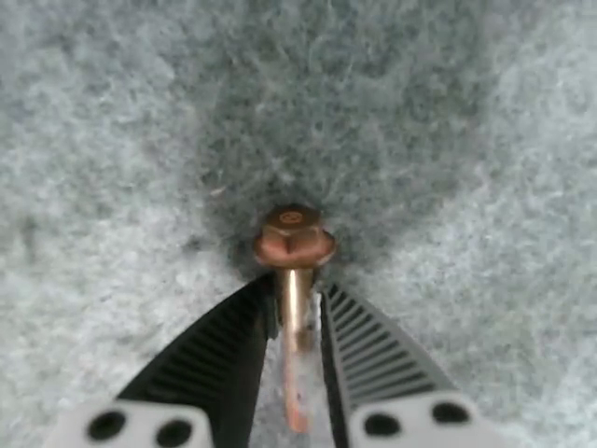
I want to know how far the surface at column 182, row 360 is from the surface at column 404, row 190. Report lengths in inches. 2.6 in
Less than 8 in from the camera: is that where the surface at column 592, row 412 is? Yes
Verify: the surface at column 182, row 360 has smaller depth from the camera than the surface at column 528, row 209. Yes
